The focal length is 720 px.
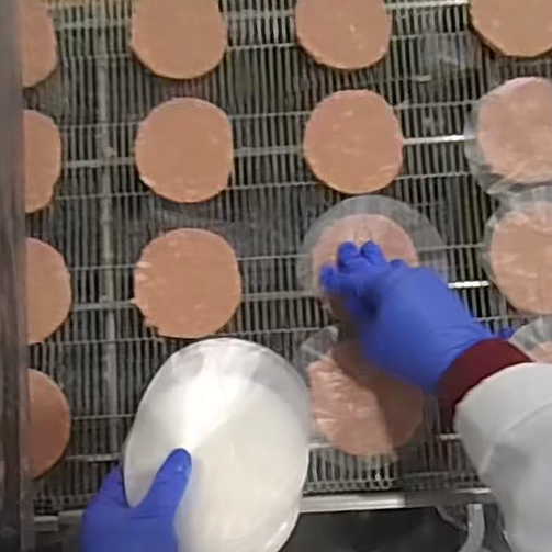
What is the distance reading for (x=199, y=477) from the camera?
1.602 ft

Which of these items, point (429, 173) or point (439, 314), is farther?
point (429, 173)

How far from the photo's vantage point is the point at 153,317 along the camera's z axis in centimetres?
60.9

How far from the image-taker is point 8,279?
0.535m

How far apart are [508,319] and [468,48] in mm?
247

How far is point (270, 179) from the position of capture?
648mm

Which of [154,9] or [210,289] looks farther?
[154,9]

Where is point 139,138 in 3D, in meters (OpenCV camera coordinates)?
(-0.118, -0.114, 0.657)

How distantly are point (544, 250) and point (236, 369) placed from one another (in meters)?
0.286

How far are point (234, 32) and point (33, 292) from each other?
29.2 centimetres

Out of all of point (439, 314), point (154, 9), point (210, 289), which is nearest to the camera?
point (439, 314)

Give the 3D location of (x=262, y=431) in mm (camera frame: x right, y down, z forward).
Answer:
(-9, 112, 499)

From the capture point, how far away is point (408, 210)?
63.0 cm

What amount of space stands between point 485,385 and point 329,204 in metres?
0.245

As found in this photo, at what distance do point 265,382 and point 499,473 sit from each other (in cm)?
17.9

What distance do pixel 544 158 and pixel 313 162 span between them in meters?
0.197

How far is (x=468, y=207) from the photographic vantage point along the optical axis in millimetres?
631

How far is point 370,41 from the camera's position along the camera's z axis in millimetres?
677

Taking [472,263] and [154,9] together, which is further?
[154,9]

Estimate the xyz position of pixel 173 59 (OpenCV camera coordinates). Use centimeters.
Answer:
(-9.0, -18.4, 67.9)

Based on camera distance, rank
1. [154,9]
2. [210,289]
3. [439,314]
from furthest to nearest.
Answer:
[154,9] → [210,289] → [439,314]

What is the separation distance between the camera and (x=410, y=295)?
1.658 ft

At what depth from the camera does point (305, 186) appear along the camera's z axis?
25.24 inches
